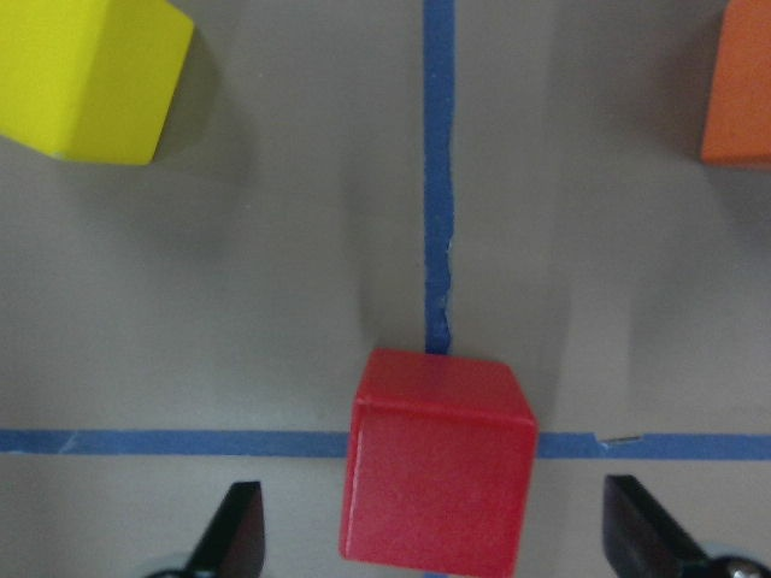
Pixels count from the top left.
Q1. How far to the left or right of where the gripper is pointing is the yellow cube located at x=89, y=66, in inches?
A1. Left 3.4 inches

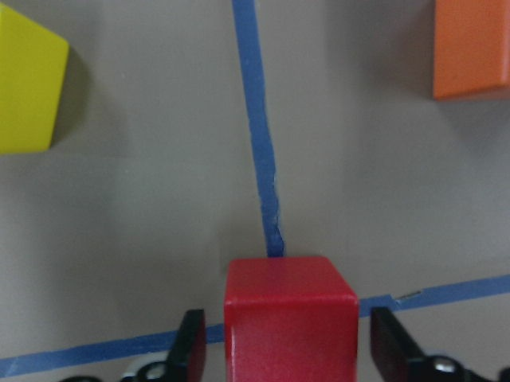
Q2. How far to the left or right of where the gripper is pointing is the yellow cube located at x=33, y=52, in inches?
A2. Left 3.7 inches

